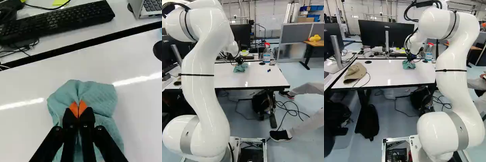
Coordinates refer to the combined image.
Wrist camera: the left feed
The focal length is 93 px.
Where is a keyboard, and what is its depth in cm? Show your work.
Location: (58, 21)
Opposite edges: (0, 35), (111, 9)
Size in pixels = √((111 - 0)² + (35 - 9)²) = 114 px
Physical size ≈ 42.9 cm
Distance = focal length × physical size / size in pixels = 93 × 42.9 / 114 = 35.0 cm
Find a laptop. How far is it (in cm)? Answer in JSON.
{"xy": [153, 4], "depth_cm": 31.0}
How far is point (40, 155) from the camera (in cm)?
9.2
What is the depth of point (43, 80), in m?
0.30
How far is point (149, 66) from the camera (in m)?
0.26
